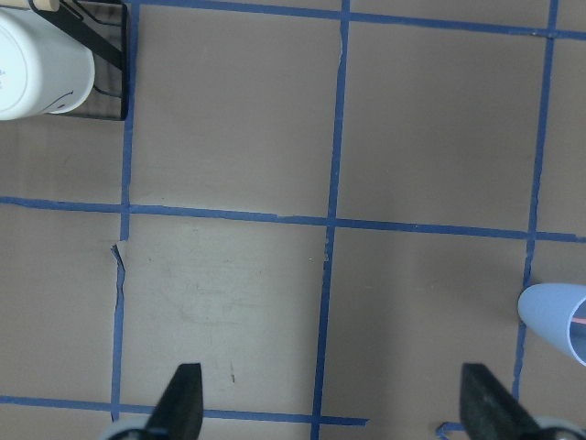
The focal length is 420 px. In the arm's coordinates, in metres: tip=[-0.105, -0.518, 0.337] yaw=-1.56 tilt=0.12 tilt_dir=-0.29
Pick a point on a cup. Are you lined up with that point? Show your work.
Cup: at (552, 307)
Where the gripper would land: (298, 269)
Error right in the image ≈ 0.255 m
Error up in the image ≈ -0.037 m
Image right, in the arm's axes = (cos(yaw), sin(yaw)) = (cos(-1.56), sin(-1.56)) = (0.011, -1.000)
Image up, in the arm's axes = (-sin(yaw), cos(yaw)) = (1.000, 0.011)
Move = error right × image right + error up × image up = 0.255 × (0.011, -1.000) + (-0.037) × (1.000, 0.011) = (-0.034, -0.255) m
Goal = tip + move = (-0.105, -0.518) + (-0.034, -0.255) = (-0.139, -0.773) m
Length of the move = √((-0.034)² + (-0.255)²) = 0.257 m
Lined up (within 0.02 m)? 0.257 ≥ 0.02, so no
